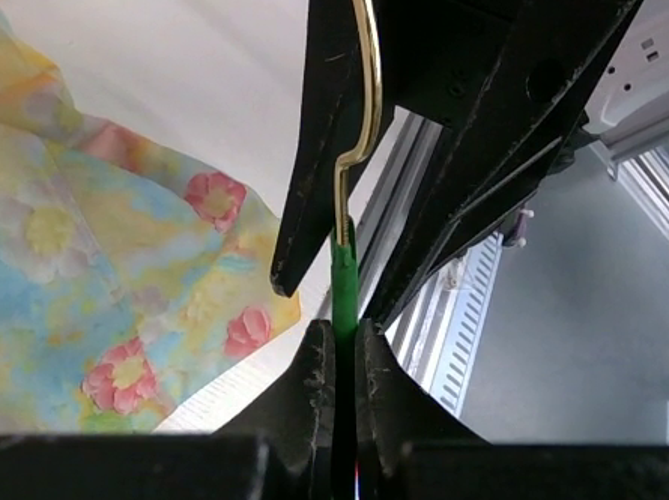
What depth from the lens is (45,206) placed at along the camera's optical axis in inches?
10.52

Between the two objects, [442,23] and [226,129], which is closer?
[442,23]

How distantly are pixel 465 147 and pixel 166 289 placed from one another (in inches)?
8.97

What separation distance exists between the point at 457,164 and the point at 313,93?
0.04 m

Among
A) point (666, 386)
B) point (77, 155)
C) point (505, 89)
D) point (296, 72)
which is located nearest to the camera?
point (505, 89)

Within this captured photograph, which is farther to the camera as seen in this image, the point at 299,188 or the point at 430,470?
the point at 299,188

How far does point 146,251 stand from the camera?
0.30m

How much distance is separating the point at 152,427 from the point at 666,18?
1.494 ft

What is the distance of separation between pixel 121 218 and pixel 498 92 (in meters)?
0.21

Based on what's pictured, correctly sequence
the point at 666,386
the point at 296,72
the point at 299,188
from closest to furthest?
the point at 299,188 → the point at 296,72 → the point at 666,386

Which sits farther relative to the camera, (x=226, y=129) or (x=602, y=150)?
(x=602, y=150)

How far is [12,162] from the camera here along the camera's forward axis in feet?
0.85

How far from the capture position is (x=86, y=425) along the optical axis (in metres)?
0.31

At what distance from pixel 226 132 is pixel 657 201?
2.528ft

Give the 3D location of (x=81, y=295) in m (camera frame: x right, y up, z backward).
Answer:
(-0.122, -0.021, -0.285)

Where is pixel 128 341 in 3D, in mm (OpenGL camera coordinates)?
(-113, -50, -322)

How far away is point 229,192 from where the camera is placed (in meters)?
0.35

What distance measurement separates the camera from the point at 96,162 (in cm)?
29.5

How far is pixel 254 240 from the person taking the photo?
0.37 meters

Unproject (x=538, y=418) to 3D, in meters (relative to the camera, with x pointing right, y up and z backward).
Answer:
(0.200, -0.164, -0.561)

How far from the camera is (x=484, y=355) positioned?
543 mm

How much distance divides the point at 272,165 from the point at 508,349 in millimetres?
294

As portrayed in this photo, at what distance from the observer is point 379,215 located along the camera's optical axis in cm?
52.1
